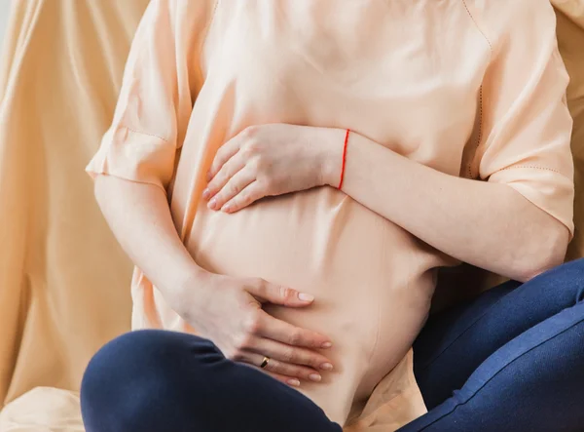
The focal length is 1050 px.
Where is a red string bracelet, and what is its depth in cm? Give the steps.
Location: (344, 158)
Edges: (340, 188), (347, 129)
Apparent size = √((347 - 340)² + (188 - 129)²) = 59 px
Physical size ≈ 5.9 cm
Depth = focal length · physical size / apparent size = 1050 · 5.9 / 59 = 105.0 cm
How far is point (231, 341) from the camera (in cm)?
98.7
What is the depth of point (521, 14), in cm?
105.6
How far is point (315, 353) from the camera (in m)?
0.991
